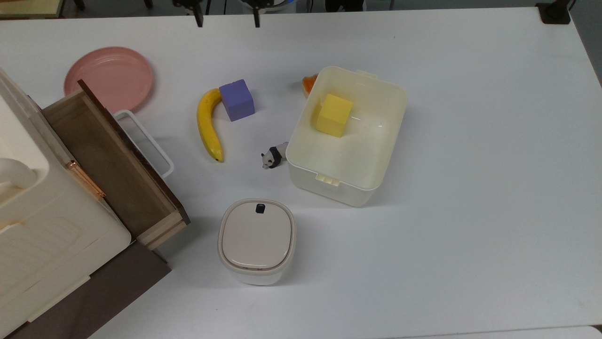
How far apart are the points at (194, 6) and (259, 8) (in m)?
0.099
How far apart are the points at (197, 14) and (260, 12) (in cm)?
9.9
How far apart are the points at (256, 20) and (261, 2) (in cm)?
3.5
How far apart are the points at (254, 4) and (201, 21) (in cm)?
10.2
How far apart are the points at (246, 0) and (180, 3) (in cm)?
10.2
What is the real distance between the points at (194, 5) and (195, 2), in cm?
0.8
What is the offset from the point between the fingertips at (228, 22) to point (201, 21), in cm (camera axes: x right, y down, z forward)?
-4.3, 0.2, -0.8
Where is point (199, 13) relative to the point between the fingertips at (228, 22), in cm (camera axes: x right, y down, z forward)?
-4.3, -0.7, -1.7
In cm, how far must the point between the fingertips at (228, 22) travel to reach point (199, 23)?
4.7
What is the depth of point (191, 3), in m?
0.633
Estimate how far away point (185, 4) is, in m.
0.641
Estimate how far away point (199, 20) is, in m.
0.668
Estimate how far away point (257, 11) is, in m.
0.652
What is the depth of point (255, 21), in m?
0.668
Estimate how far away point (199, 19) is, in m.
0.668
